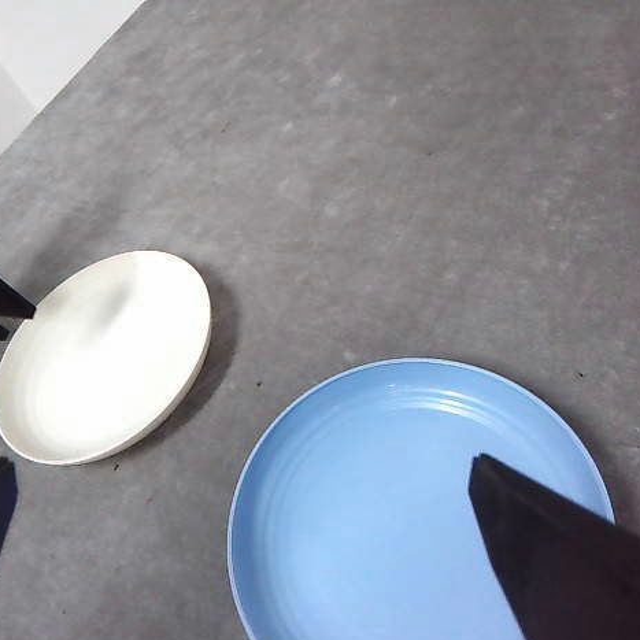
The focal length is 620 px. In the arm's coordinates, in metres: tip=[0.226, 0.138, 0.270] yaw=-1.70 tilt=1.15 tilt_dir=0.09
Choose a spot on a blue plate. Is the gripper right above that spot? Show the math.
Blue plate: at (358, 558)
Where the gripper would land: below the picture
Gap right in the picture ≈ -0.039 m
Gap up in the picture ≈ 0.073 m
Picture right, in the arm's axes = (cos(yaw), sin(yaw)) = (cos(-1.70), sin(-1.70)) = (-0.129, -0.992)
Picture up, in the arm's axes = (-sin(yaw), cos(yaw)) = (0.992, -0.129)
Move = gap right × picture right + gap up × picture up = -0.039 × (-0.129, -0.992) + 0.073 × (0.992, -0.129) = (0.077, 0.029) m
Goal = tip + move = (0.226, 0.138) + (0.077, 0.029) = (0.303, 0.167) m
Length of the move = √(0.077² + 0.029²) = 0.082 m
Lined up (within 0.02 m)? 0.082 ≥ 0.02, so no
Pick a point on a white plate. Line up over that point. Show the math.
White plate: at (111, 350)
Where the gripper would land: below the picture
Gap right in the picture ≈ -0.224 m
Gap up in the picture ≈ 0.271 m
Picture right, in the arm's axes = (cos(yaw), sin(yaw)) = (cos(-1.70), sin(-1.70)) = (-0.129, -0.992)
Picture up, in the arm's axes = (-sin(yaw), cos(yaw)) = (0.992, -0.129)
Move = gap right × picture right + gap up × picture up = -0.224 × (-0.129, -0.992) + 0.271 × (0.992, -0.129) = (0.298, 0.187) m
Goal = tip + move = (0.226, 0.138) + (0.298, 0.187) = (0.524, 0.325) m
Length of the move = √(0.298² + 0.187²) = 0.352 m
Lined up before moving (within 0.02 m)? 0.352 ≥ 0.02, so no
